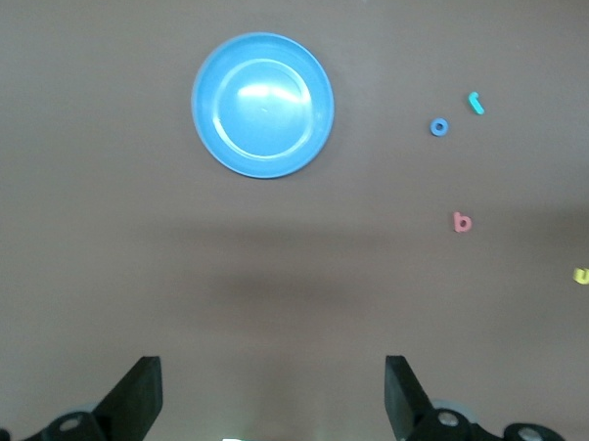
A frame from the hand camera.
Q1. Pixel (472, 197) — depth?
A1. 582 millimeters

Q2. How far into the scene is pixel (205, 220), counting from the camera?
A2. 588 millimeters

Q3. Tell me the distance from the viewpoint to pixel (545, 243).
A3. 597 millimeters

Q4. whether pixel (418, 59) is farther from the viewer than pixel (68, 338)
A4. No

Q5. Depth-wise, pixel (306, 61) or pixel (223, 349): which comes first?
A5. Pixel (306, 61)

Q6. Using depth, how far is pixel (223, 349) from pixel (545, 243)?
A6. 550 millimeters

